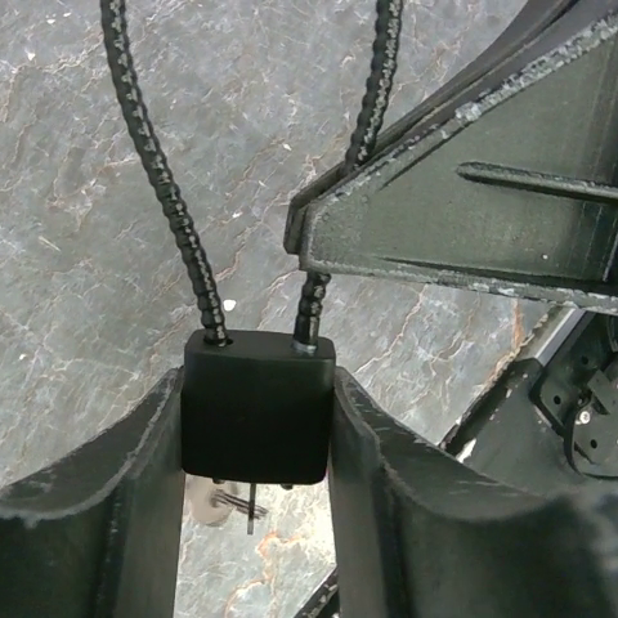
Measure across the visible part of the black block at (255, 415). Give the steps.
Actual size ≈ 3.4 cm
Endpoints: (252, 481), (261, 332)
Size in pixels = √((261 − 252)² + (481 − 332)²) = 149 px
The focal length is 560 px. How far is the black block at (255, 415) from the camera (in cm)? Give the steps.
Depth = focal length × actual size ÷ size in pixels = 560 × 3.4 ÷ 149 = 12.8 cm
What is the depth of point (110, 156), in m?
0.314
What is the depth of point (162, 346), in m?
0.303
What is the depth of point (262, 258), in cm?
33.2
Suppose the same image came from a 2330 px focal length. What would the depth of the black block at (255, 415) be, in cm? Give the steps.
Depth = focal length × actual size ÷ size in pixels = 2330 × 3.4 ÷ 149 = 53.2 cm
